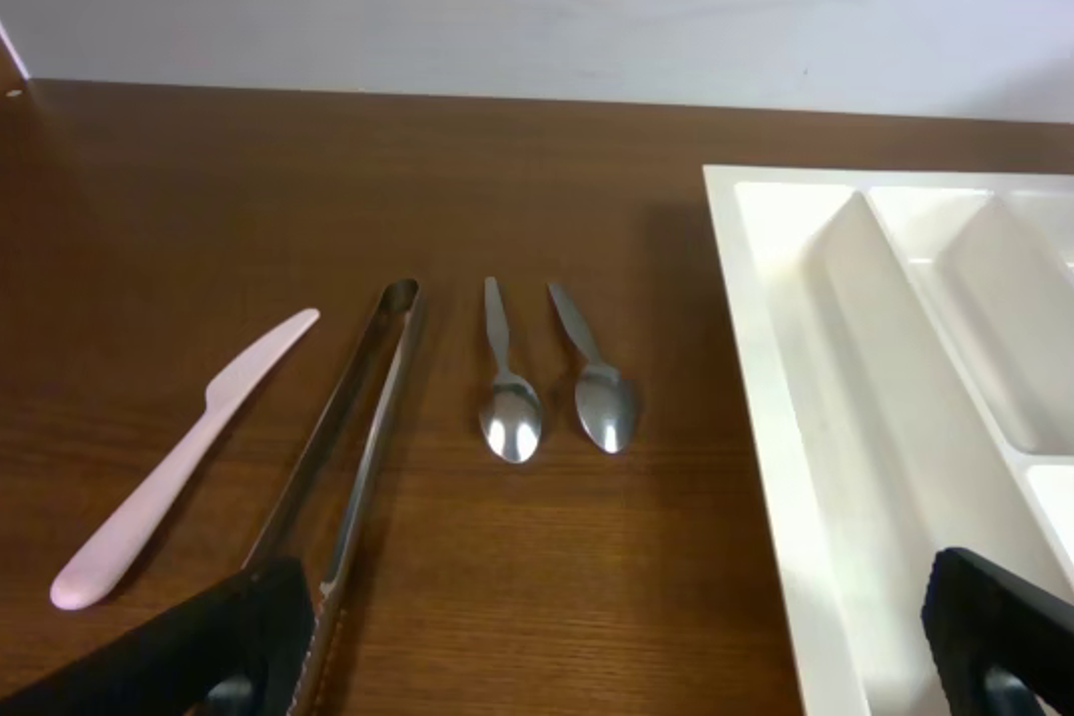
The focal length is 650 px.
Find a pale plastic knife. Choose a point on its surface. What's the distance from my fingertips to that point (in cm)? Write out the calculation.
Where the fingertips would meet: pixel (617, 587), depth ~ 9.5 cm
Pale plastic knife: pixel (89, 576), depth ~ 23.6 cm
Ahead = object depth - fingertip depth = 23.6 - 9.5 = 14.1 cm
Right of the fingertips ~ -19.6 cm
Down from the fingertips ~ 4.7 cm
Total distance = sqrt(ahead**2 + right**2 + down**2) = sqrt(14.1**2 + (-19.6)**2 + 4.7**2) = 24.6 cm
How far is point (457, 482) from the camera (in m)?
0.278
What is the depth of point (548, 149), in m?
0.510
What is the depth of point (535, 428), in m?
0.291
